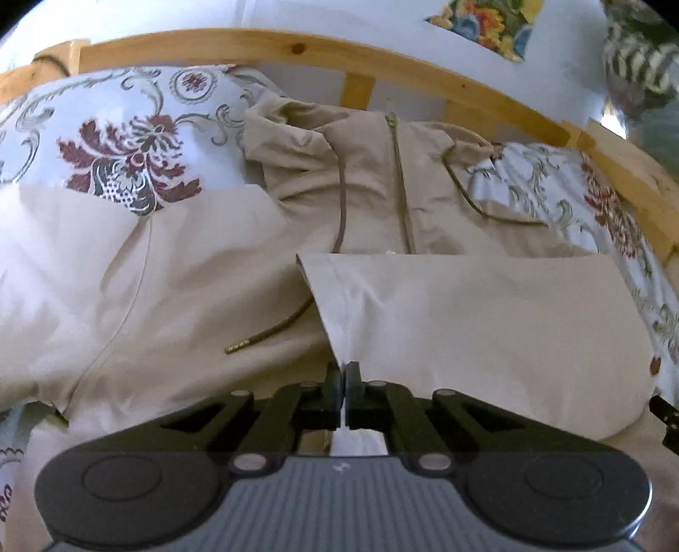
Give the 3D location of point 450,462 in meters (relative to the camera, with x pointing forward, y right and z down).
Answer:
(0.057, 0.023, 0.035)

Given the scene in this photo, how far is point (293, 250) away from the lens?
24.6 centimetres

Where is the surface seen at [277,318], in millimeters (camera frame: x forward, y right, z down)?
(209, -43, 16)

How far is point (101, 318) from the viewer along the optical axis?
0.515 ft

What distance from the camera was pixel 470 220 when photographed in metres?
0.310

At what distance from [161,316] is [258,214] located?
0.121 m

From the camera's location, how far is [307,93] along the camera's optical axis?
432mm

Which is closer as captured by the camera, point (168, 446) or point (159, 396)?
point (168, 446)

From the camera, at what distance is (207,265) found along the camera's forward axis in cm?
22.3

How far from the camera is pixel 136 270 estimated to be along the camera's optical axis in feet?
0.655

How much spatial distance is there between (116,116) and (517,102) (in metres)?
0.659

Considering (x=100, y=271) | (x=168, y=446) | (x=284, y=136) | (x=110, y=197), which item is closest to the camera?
(x=168, y=446)

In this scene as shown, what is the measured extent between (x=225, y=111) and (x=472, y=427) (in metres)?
0.429

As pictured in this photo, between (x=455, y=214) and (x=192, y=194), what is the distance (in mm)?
266

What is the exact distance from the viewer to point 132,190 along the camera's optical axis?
230mm

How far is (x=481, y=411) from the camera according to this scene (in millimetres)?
80

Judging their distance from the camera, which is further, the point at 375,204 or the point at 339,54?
the point at 339,54

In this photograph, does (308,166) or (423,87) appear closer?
(308,166)

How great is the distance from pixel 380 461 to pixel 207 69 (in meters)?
0.489

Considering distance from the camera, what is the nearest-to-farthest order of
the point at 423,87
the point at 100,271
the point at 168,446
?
the point at 168,446, the point at 100,271, the point at 423,87

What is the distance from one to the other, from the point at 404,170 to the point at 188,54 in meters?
0.387

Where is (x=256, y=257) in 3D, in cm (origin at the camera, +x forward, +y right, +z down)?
(23.7, -6.6, -2.9)

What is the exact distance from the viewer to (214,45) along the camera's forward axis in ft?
1.104
